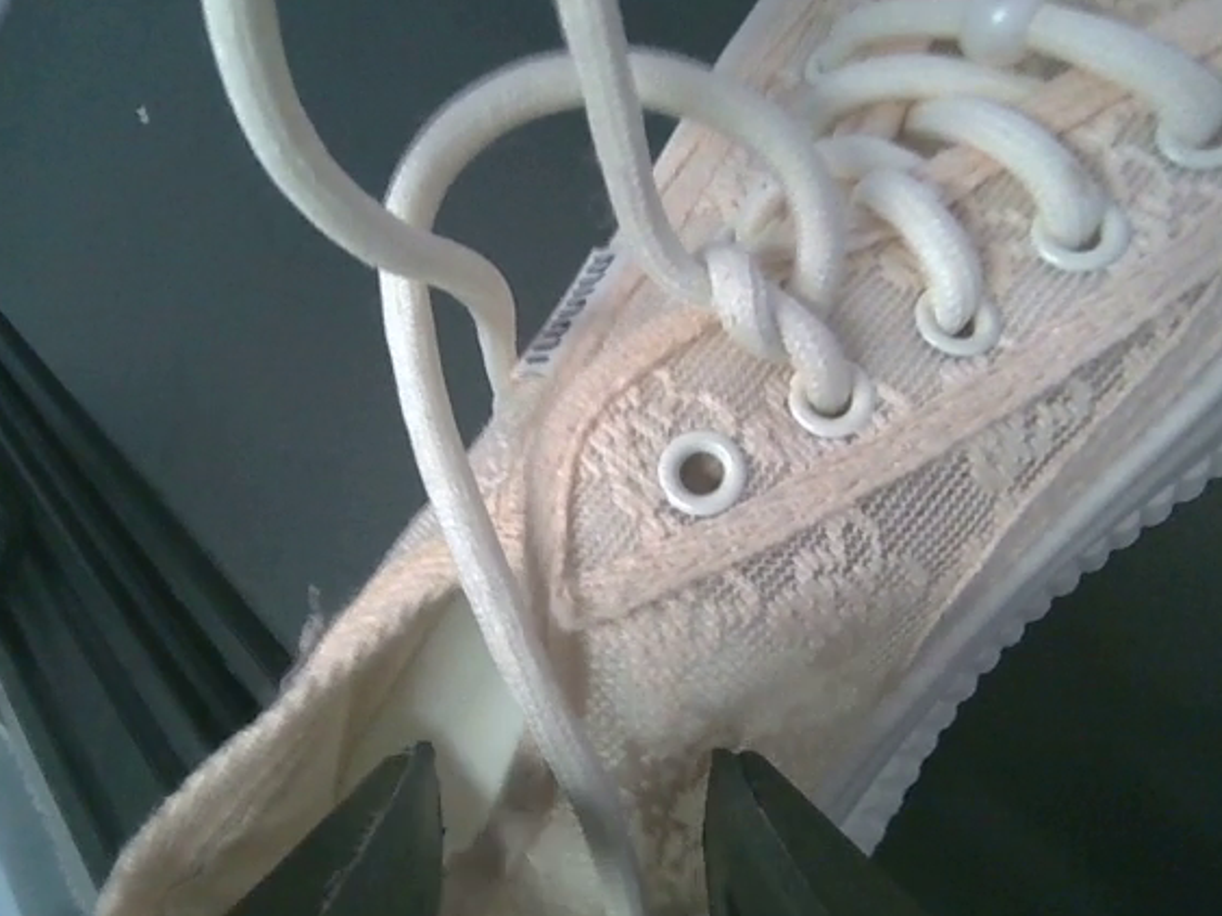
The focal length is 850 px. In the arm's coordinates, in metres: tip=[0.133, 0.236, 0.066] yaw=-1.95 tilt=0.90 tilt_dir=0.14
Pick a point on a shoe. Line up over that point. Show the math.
Shoe: pixel (786, 506)
Where the gripper would land: (573, 795)
Gap right in the image ≈ 0.028 m
Gap up in the image ≈ 0.029 m
Image right, in the arm's axes = (cos(yaw), sin(yaw)) = (cos(-1.95), sin(-1.95)) = (-0.370, -0.929)
Image up, in the arm's axes = (-sin(yaw), cos(yaw)) = (0.929, -0.370)
Move = gap right × image right + gap up × image up = 0.028 × (-0.370, -0.929) + 0.029 × (0.929, -0.370) = (0.017, -0.037) m
Goal = tip + move = (0.133, 0.236) + (0.017, -0.037) = (0.150, 0.199) m
Distance to move = √(0.017² + (-0.037)²) = 0.041 m
Already lined up (within 0.02 m)? 0.041 ≥ 0.02, so no
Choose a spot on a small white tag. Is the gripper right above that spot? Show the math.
Small white tag: pixel (541, 357)
Where the gripper would land: (573, 795)
Gap right in the image ≈ -0.003 m
Gap up in the image ≈ 0.055 m
Image right, in the arm's axes = (cos(yaw), sin(yaw)) = (cos(-1.95), sin(-1.95)) = (-0.370, -0.929)
Image up, in the arm's axes = (-sin(yaw), cos(yaw)) = (0.929, -0.370)
Move = gap right × image right + gap up × image up = -0.003 × (-0.370, -0.929) + 0.055 × (0.929, -0.370) = (0.052, -0.018) m
Goal = tip + move = (0.133, 0.236) + (0.052, -0.018) = (0.185, 0.218) m
Distance to move = √(0.052² + (-0.018)²) = 0.055 m
Lined up (within 0.02 m)? 0.055 ≥ 0.02, so no
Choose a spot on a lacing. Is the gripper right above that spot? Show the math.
Lacing: pixel (1003, 20)
Where the gripper would land: (573, 795)
Gap right in the image ≈ 0.056 m
Gap up in the image ≈ 0.081 m
Image right, in the arm's axes = (cos(yaw), sin(yaw)) = (cos(-1.95), sin(-1.95)) = (-0.370, -0.929)
Image up, in the arm's axes = (-sin(yaw), cos(yaw)) = (0.929, -0.370)
Move = gap right × image right + gap up × image up = 0.056 × (-0.370, -0.929) + 0.081 × (0.929, -0.370) = (0.055, -0.082) m
Goal = tip + move = (0.133, 0.236) + (0.055, -0.082) = (0.188, 0.154) m
Distance to move = √(0.055² + (-0.082)²) = 0.099 m
Lined up (within 0.02 m)? 0.099 ≥ 0.02, so no
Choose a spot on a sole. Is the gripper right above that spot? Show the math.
Sole: pixel (1201, 441)
Where the gripper would land: (573, 795)
Gap right in the image ≈ 0.066 m
Gap up in the image ≈ 0.037 m
Image right, in the arm's axes = (cos(yaw), sin(yaw)) = (cos(-1.95), sin(-1.95)) = (-0.370, -0.929)
Image up, in the arm's axes = (-sin(yaw), cos(yaw)) = (0.929, -0.370)
Move = gap right × image right + gap up × image up = 0.066 × (-0.370, -0.929) + 0.037 × (0.929, -0.370) = (0.010, -0.075) m
Goal = tip + move = (0.133, 0.236) + (0.010, -0.075) = (0.143, 0.161) m
Distance to move = √(0.010² + (-0.075)²) = 0.076 m
Lined up (within 0.02 m)? 0.076 ≥ 0.02, so no
